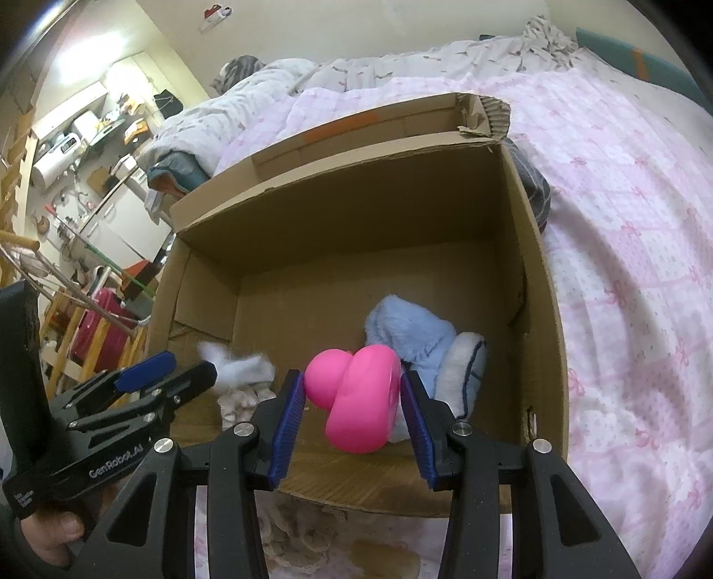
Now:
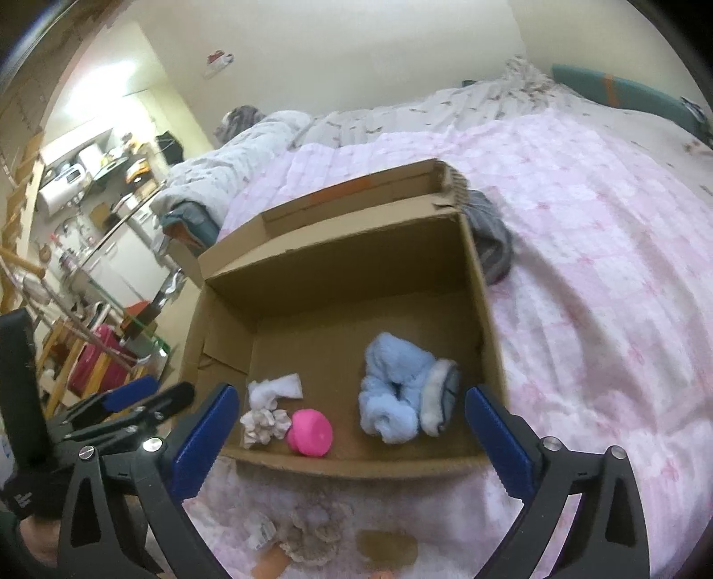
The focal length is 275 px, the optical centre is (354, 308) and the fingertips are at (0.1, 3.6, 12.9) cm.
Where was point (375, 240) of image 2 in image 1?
[384, 174]
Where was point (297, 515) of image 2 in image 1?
[280, 516]
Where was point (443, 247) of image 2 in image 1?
[472, 186]
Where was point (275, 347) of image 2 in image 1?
[261, 311]
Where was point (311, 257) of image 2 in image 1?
[301, 196]
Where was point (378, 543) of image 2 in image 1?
[374, 556]
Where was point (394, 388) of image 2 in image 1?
[402, 367]
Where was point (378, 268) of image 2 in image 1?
[387, 211]
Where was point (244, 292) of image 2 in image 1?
[222, 244]
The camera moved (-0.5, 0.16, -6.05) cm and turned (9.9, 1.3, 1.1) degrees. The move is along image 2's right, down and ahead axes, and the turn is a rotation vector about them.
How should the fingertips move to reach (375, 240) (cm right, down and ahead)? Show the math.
In image 1: (384, 174)
Lens distortion: too large to triangulate
Estimated depth ≈ 22.8 cm
Right of the camera ≈ 1.8 cm
Down from the camera ≈ -5.8 cm
Offset = (right, down, depth) - fingertips = (1.8, -5.8, 22.8) - (0.1, 3.6, 12.9) = (1.7, -9.4, 9.9) cm
Between the fingers? no
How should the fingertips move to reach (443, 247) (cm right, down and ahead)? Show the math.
In image 1: (472, 186)
Lens distortion: too large to triangulate
Estimated depth ≈ 22.7 cm
Right of the camera ≈ 7.7 cm
Down from the camera ≈ -5.4 cm
Offset = (right, down, depth) - fingertips = (7.7, -5.4, 22.7) - (0.1, 3.6, 12.9) = (7.6, -9.0, 9.8) cm
Between the fingers? no
